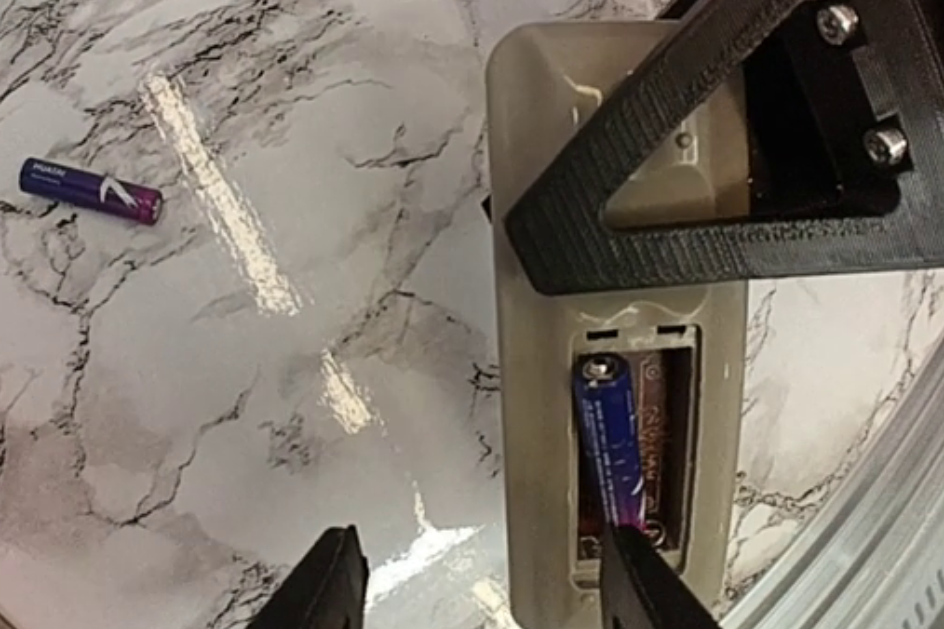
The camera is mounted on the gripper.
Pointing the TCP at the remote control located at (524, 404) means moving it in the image up.
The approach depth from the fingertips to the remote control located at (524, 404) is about 2.6 cm.
